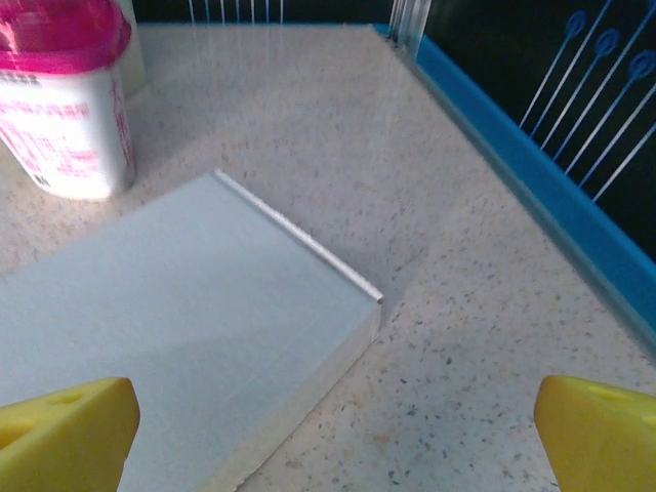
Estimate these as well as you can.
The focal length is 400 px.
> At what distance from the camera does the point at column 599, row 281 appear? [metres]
0.260 m.
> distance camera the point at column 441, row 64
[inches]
19.4 in.
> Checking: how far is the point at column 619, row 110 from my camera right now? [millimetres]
300 mm.
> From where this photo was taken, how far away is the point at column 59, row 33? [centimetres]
17.9 cm.
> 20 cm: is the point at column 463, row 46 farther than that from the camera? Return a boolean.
True
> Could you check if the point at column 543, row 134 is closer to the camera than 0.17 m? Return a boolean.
False
